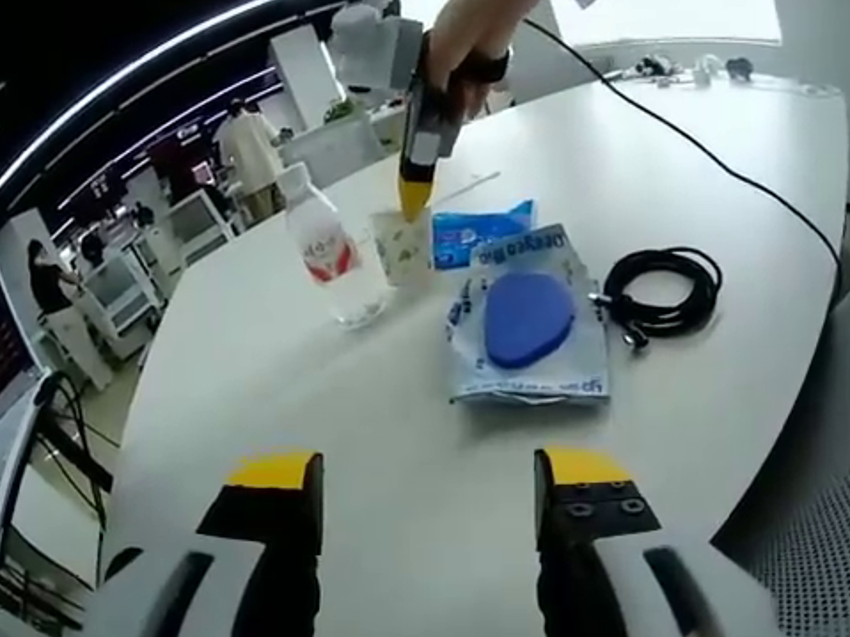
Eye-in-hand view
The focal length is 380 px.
Query: Jaw opening for the cup in mm? Return JSON.
Result: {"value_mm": 55}
Query: Estimate depth: the cup. (Unit: mm) Return JSON.
Result: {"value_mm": 375}
Query: For this image, determine the depth of the blue-and-white packet seen at x=572, y=373. (Unit: mm) Return JSON.
Result: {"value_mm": 240}
Query: What's the camera depth reading for the blue tissue pack seen at x=458, y=231 in mm? Return JSON.
Result: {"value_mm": 450}
